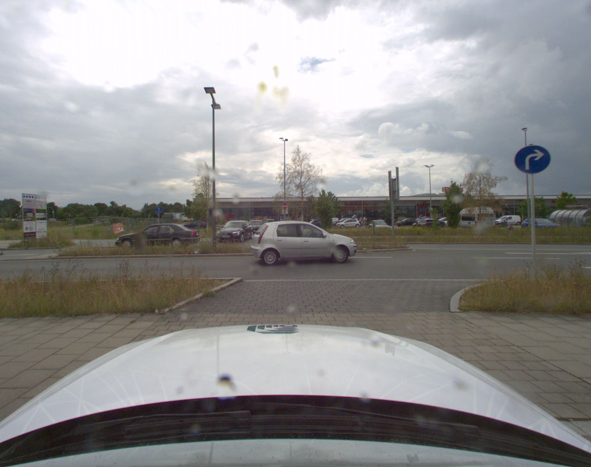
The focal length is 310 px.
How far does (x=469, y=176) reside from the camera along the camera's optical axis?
87.7ft

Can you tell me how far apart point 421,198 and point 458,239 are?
5623 centimetres

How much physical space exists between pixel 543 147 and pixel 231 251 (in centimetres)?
1064

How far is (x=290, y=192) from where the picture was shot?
2894 centimetres

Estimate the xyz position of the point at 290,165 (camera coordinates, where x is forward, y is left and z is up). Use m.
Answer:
(27.85, 0.54, 6.10)

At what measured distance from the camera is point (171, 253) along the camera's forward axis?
12838 mm

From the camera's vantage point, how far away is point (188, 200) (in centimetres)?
5849

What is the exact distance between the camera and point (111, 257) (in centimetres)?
1220

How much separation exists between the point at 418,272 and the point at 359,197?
6308 cm

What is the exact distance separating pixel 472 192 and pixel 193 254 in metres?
24.2

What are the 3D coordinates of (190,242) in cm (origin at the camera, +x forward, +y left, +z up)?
(1362, 477, -42)

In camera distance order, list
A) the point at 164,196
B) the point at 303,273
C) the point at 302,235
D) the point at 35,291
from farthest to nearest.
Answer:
the point at 164,196 → the point at 302,235 → the point at 303,273 → the point at 35,291

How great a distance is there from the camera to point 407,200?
247ft

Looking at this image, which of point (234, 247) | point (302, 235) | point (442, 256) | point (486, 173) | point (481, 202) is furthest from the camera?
point (481, 202)

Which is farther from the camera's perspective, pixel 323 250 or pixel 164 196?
pixel 164 196

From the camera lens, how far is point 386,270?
9485 millimetres

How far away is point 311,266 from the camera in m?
10.4

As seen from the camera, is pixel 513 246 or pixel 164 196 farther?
pixel 164 196

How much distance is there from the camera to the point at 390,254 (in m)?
13.3

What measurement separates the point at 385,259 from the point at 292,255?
12.0ft

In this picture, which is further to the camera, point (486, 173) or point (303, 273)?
point (303, 273)

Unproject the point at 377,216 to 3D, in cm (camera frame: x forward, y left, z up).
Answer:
(7602, -1920, 419)

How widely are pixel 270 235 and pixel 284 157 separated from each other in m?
24.6
